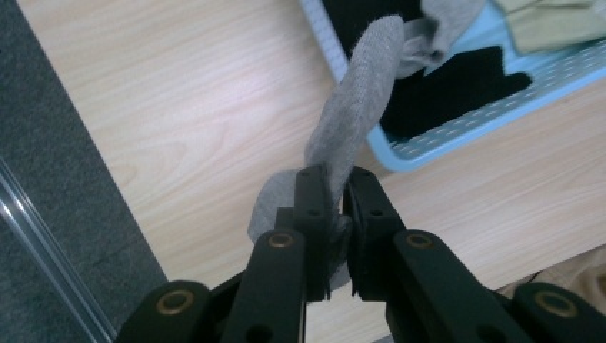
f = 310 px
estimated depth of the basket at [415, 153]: 21 cm.
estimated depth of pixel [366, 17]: 25 cm.
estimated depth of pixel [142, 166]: 27 cm.
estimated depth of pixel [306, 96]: 27 cm.
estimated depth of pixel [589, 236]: 31 cm.
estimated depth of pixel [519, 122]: 28 cm.
